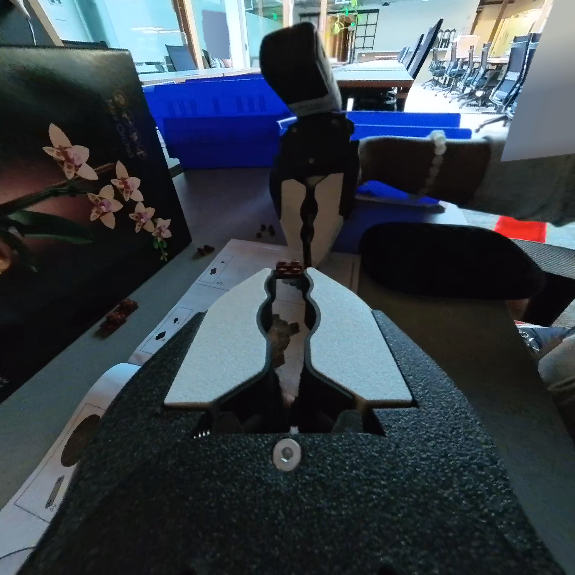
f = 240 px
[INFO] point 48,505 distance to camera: 13 cm
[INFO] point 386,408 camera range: 6 cm
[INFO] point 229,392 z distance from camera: 7 cm
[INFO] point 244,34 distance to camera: 478 cm
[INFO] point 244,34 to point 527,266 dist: 683 cm
